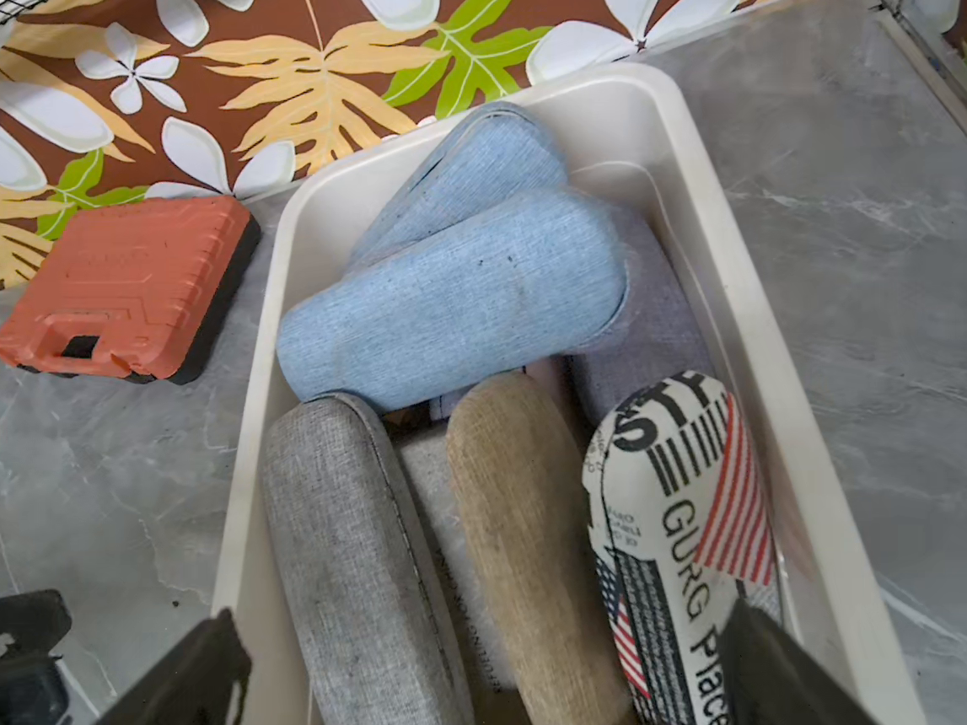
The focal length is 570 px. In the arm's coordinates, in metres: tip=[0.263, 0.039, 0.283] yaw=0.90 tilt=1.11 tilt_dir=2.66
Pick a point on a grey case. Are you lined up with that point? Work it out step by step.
Grey case: at (362, 587)
Spot straight below the gripper: (602, 706)
Gap right in the image ≈ -0.082 m
Gap up in the image ≈ 0.036 m
Image right, in the arm's axes = (cos(yaw), sin(yaw)) = (cos(0.90), sin(0.90)) = (0.622, 0.783)
Image up, in the arm's axes = (-sin(yaw), cos(yaw)) = (-0.783, 0.622)
Move = gap right · image right + gap up · image up = -0.082 · (0.622, 0.783) + 0.036 · (-0.783, 0.622) = (-0.079, -0.042) m
Goal = tip + move = (0.263, 0.039) + (-0.079, -0.042) = (0.184, -0.003) m
Distance to move = √((-0.079)² + (-0.042)²) = 0.089 m
Lined up (within 0.02 m)? 0.089 ≥ 0.02, so no
